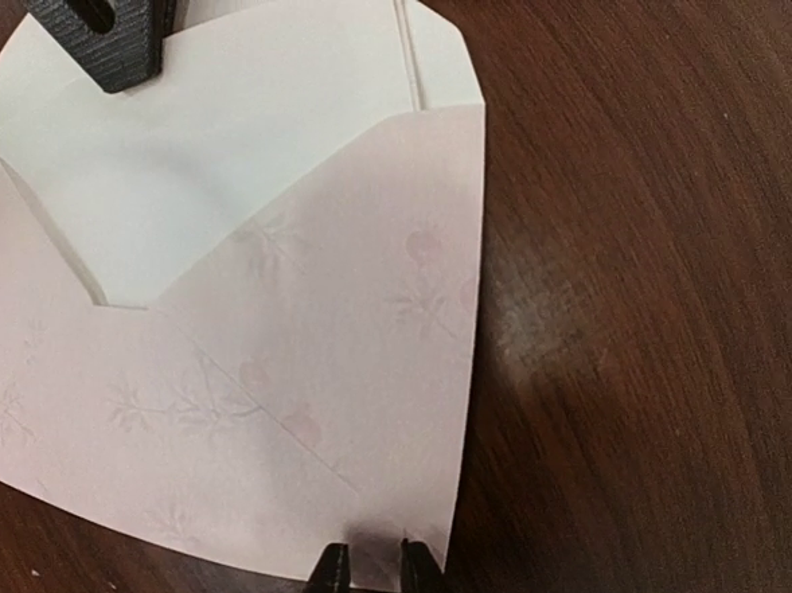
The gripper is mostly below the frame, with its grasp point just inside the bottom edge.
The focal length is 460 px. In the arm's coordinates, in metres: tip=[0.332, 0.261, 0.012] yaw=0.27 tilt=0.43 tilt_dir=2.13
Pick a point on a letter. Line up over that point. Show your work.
Letter: at (187, 175)
Spot straight below the gripper: (377, 558)
Gap right in the image ≈ -0.043 m
Gap up in the image ≈ 0.089 m
Image right, in the arm's axes = (cos(yaw), sin(yaw)) = (cos(0.27), sin(0.27)) = (0.964, 0.267)
Image up, in the arm's axes = (-sin(yaw), cos(yaw)) = (-0.267, 0.964)
Move = gap right * image right + gap up * image up = -0.043 * (0.964, 0.267) + 0.089 * (-0.267, 0.964) = (-0.065, 0.074) m
Target = tip + move = (0.332, 0.261) + (-0.065, 0.074) = (0.267, 0.335) m
Distance to move = sqrt((-0.065)^2 + 0.074^2) = 0.098 m
Lined up before moving (within 0.02 m)? 0.098 >= 0.02, so no
